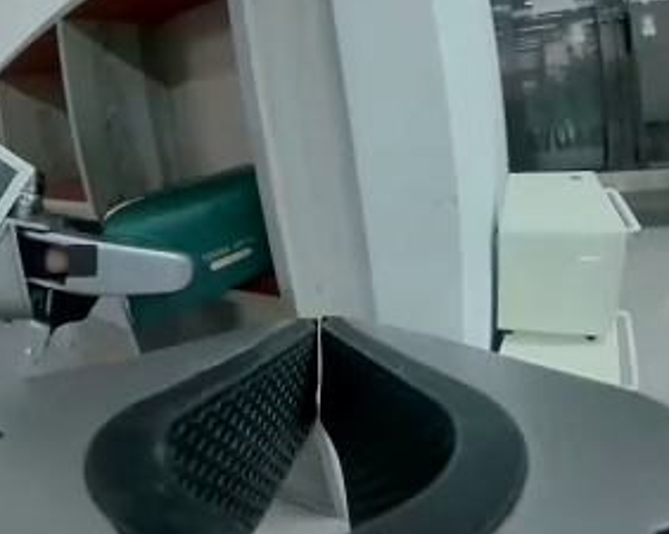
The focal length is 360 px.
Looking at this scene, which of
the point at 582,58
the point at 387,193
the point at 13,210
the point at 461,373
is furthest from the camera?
the point at 582,58

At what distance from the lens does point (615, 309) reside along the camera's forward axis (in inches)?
26.17

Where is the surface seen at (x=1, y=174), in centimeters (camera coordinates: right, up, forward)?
(-18.1, 3.5, 15.0)

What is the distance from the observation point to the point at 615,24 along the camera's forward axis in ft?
5.456

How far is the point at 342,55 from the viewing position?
0.932ft

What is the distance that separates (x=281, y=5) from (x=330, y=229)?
176 mm

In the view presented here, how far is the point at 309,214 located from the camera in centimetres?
26.1

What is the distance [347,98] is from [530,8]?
254.1 centimetres

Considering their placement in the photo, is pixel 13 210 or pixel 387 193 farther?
pixel 387 193

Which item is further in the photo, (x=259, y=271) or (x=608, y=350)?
(x=608, y=350)

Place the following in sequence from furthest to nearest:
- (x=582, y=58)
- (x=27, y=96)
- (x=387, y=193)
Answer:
(x=582, y=58) → (x=27, y=96) → (x=387, y=193)

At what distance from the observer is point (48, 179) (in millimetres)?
531

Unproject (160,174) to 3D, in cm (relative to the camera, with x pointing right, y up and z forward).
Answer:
(-22.0, 10.5, 41.5)

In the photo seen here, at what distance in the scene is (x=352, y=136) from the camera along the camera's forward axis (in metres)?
0.317

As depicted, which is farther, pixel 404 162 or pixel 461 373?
pixel 404 162

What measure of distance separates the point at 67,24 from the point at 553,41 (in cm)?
272.3

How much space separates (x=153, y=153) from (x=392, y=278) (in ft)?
1.048

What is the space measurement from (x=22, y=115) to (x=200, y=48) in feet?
1.302

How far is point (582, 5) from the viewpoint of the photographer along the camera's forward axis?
168.2 cm

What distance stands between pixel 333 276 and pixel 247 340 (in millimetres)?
199

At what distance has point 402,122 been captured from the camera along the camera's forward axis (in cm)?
29.4

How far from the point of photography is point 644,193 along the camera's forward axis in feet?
7.132

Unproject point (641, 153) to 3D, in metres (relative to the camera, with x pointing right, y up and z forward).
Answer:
(2.204, 0.631, 2.027)
